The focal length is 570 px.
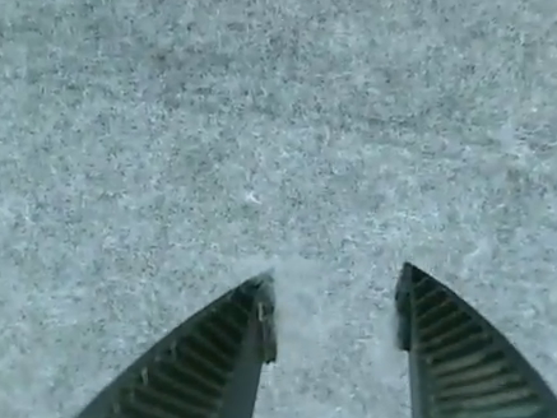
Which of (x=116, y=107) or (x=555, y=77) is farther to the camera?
(x=116, y=107)

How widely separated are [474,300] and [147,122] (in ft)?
0.42

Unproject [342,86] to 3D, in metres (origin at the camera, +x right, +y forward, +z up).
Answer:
(0.021, 0.190, 0.041)

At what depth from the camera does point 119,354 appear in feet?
0.71

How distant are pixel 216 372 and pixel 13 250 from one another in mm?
155

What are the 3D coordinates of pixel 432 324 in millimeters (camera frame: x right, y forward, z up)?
(30, 111, -22)

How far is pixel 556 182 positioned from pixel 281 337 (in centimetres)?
10.3

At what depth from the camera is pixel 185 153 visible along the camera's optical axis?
20.6 cm

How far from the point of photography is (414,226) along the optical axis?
0.19 m

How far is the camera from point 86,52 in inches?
8.42

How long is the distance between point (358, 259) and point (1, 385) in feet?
0.49

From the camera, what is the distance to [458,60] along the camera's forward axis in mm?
180

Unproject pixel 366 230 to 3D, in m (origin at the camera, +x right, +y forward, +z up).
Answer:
(0.029, 0.190, -0.007)

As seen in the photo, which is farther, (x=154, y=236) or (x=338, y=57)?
(x=154, y=236)

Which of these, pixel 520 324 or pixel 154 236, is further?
pixel 154 236

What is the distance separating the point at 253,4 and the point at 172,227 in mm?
83

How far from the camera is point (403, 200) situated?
7.35 inches

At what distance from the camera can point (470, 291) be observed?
18.3 cm

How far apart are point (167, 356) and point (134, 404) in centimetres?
1.4

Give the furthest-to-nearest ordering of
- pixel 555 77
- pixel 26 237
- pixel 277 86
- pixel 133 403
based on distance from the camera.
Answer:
1. pixel 26 237
2. pixel 277 86
3. pixel 555 77
4. pixel 133 403

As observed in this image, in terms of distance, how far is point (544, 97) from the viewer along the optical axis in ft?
0.57

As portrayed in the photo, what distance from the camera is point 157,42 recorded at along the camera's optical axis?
8.13 inches

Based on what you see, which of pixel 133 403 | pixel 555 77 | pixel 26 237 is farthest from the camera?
pixel 26 237
